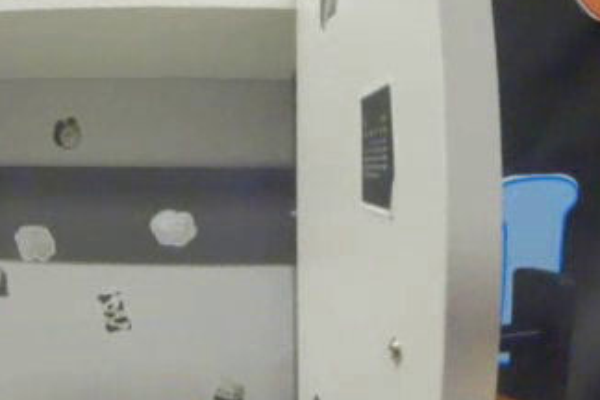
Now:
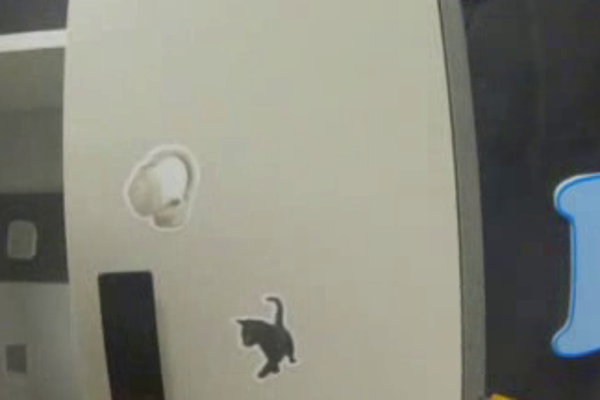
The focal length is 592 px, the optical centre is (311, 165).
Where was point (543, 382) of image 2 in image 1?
hidden
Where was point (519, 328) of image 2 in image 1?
hidden
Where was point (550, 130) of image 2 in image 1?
hidden
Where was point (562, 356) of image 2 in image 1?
hidden
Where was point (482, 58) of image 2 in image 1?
hidden
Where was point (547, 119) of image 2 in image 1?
hidden
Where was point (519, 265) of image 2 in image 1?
hidden
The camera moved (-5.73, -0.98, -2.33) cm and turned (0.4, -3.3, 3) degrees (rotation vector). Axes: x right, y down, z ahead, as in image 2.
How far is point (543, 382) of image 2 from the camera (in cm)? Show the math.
Match in image 1: hidden, so can't triangulate
Estimated depth ≈ 82.5 cm
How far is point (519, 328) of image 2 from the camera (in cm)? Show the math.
Match in image 1: hidden, so can't triangulate
Estimated depth ≈ 81.4 cm
